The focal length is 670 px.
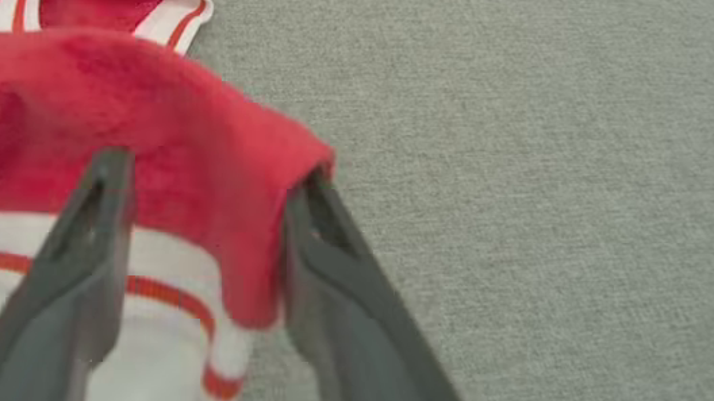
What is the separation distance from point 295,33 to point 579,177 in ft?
0.366

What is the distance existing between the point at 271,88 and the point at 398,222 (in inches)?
2.48

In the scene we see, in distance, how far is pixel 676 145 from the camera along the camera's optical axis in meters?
0.286

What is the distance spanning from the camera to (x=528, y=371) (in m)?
0.215

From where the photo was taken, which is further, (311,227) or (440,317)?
(440,317)

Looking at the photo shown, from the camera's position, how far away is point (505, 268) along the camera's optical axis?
0.754ft

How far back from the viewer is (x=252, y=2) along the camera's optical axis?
0.843ft

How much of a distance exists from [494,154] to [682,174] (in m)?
0.073

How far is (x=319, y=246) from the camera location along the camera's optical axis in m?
0.087

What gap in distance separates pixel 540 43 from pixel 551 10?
25 millimetres

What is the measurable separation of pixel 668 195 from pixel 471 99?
0.074 m

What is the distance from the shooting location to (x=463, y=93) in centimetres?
26.5

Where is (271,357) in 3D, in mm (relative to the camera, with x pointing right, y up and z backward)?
(-24, -43, -189)

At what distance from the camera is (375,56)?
261 millimetres

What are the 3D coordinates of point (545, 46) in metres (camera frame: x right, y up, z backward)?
(0.075, 0.064, -0.295)

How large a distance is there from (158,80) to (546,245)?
15.9 cm

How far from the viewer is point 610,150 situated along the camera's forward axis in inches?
10.76

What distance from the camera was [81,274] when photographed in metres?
0.077

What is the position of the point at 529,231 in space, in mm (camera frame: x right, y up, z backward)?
(54, -9, -240)
